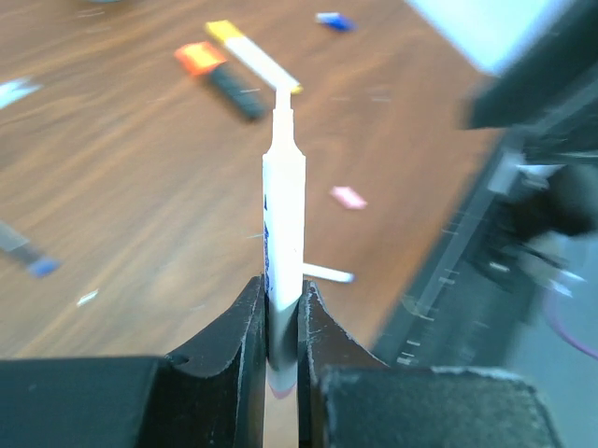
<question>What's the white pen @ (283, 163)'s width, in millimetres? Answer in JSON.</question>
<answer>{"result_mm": 12}</answer>
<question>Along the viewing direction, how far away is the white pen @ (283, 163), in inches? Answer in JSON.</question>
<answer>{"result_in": 3.9}</answer>
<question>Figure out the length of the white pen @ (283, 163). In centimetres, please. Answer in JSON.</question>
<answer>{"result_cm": 10.1}</answer>
